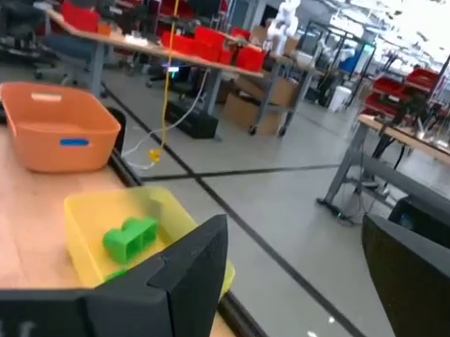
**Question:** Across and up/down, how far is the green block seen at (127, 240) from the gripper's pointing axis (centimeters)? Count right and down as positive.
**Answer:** (-17.1, 14.4)

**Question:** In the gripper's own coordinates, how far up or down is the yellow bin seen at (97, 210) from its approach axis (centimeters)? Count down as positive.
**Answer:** 11.7

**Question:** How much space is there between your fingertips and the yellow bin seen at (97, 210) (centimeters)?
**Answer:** 34.0

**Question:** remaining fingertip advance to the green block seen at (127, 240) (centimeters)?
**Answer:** 21.4

